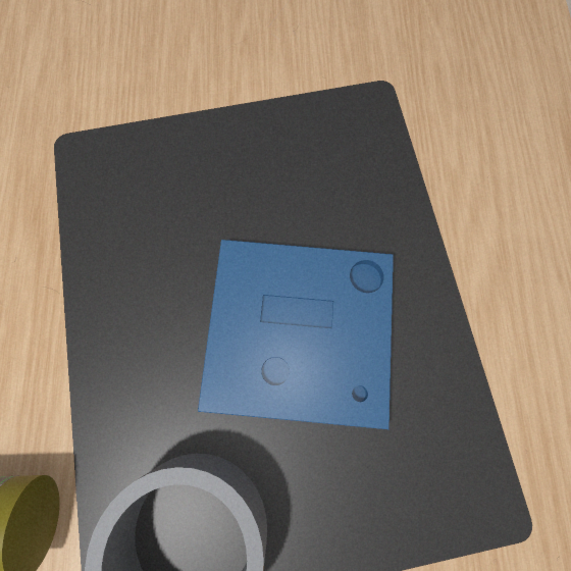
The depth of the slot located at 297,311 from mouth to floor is 3 mm.
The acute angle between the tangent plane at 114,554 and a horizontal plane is 90°.
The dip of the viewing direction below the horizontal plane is 76°.
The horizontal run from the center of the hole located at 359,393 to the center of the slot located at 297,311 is 68 mm.
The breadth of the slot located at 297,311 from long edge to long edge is 20 mm.
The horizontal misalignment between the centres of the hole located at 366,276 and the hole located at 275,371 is 92 mm.
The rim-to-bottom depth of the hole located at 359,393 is 8 mm.
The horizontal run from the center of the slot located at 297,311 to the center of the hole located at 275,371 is 43 mm.
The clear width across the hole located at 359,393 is 11 mm.
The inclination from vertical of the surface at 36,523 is 0°.
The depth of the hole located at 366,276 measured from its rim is 9 mm.
